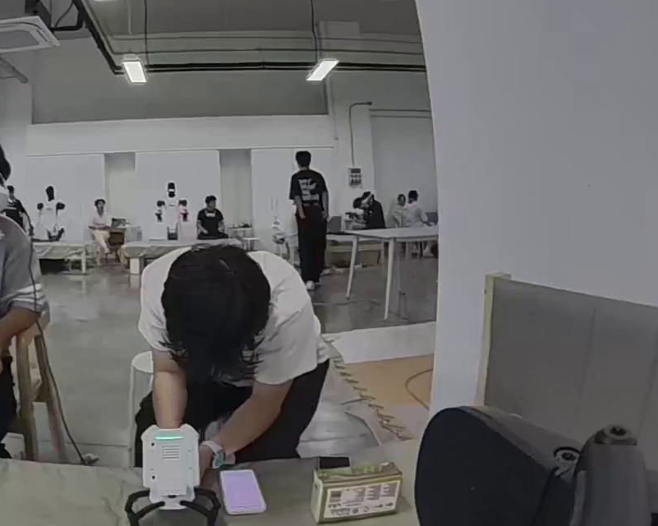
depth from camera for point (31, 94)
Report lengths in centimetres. Its depth is about 718.6 cm.
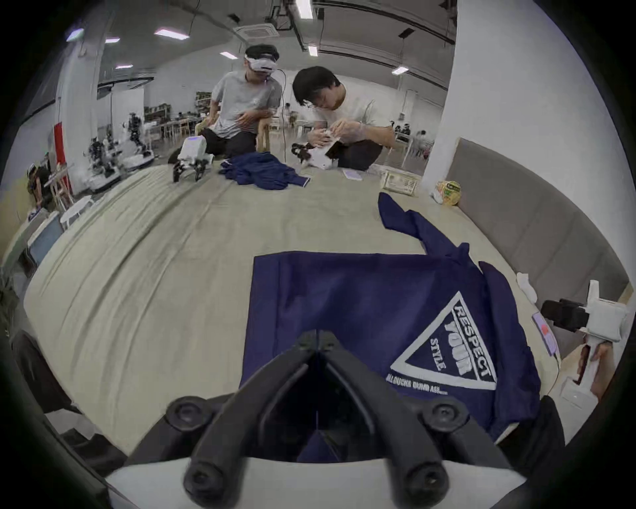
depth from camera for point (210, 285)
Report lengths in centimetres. Its depth is about 28.8 cm.
